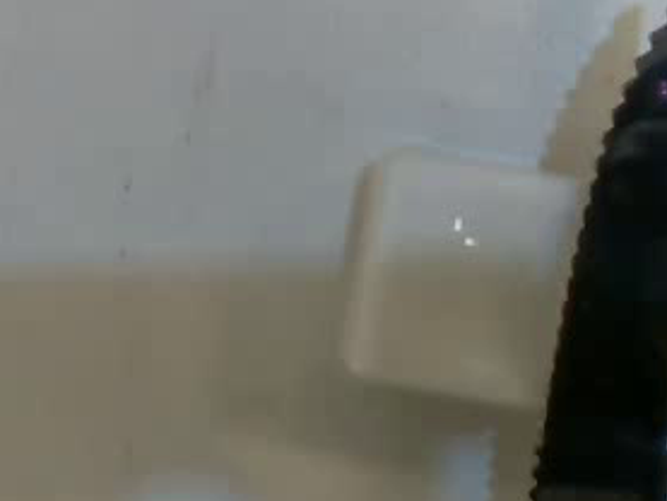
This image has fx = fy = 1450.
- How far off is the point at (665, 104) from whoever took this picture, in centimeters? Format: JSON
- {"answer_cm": 19.2}
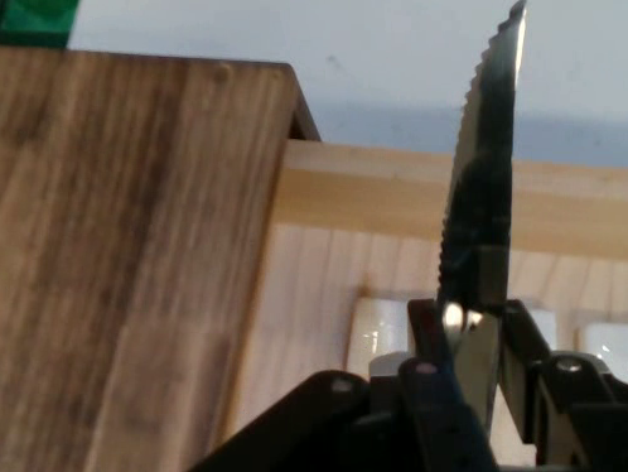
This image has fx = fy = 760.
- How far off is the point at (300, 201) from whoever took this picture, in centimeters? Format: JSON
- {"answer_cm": 40.1}
